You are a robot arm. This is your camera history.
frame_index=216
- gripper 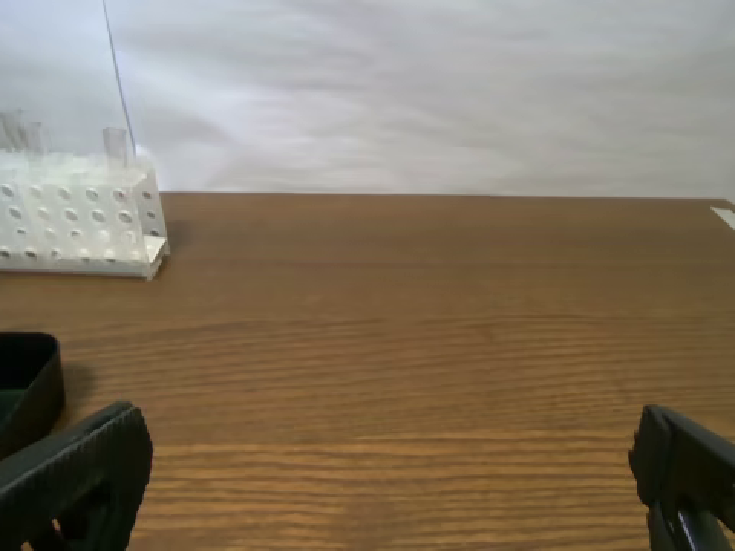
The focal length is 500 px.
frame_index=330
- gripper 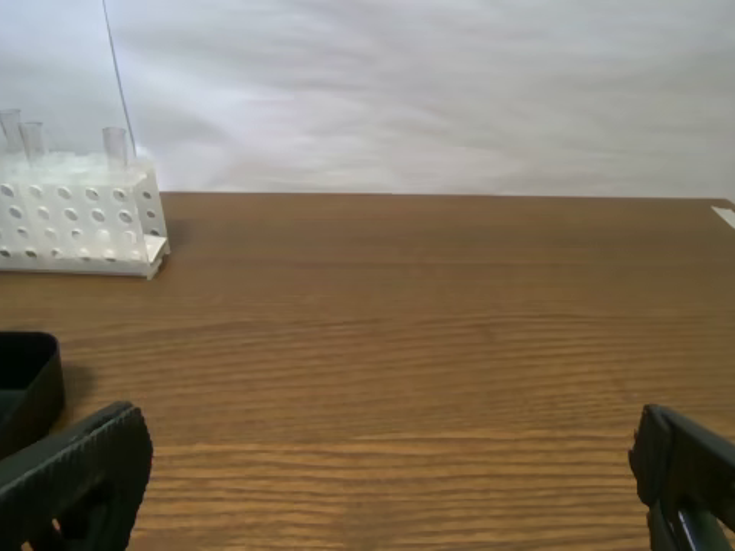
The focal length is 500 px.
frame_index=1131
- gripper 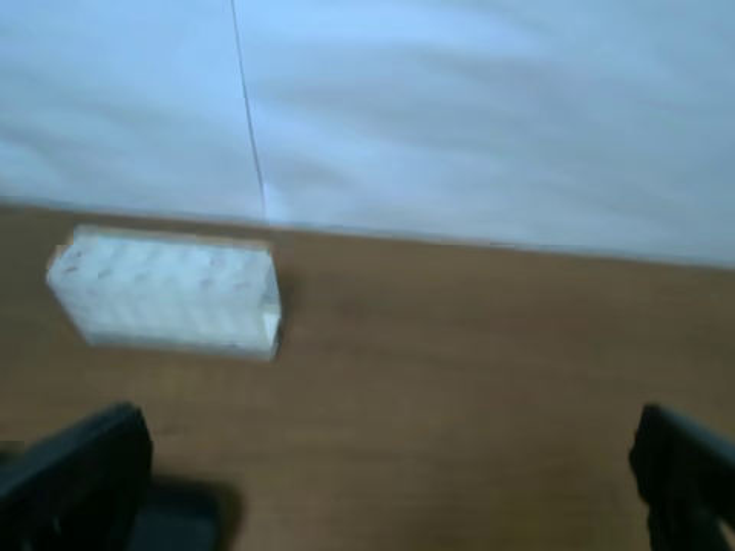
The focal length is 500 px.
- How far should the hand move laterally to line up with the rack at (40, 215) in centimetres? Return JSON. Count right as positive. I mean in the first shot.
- {"right_cm": -29.5}
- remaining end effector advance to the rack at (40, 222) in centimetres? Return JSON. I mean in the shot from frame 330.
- {"result_cm": 31.1}
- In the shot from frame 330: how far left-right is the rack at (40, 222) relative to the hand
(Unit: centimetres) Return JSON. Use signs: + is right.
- {"right_cm": -29.8}
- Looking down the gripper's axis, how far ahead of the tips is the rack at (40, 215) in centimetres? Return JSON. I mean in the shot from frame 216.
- {"result_cm": 31.0}
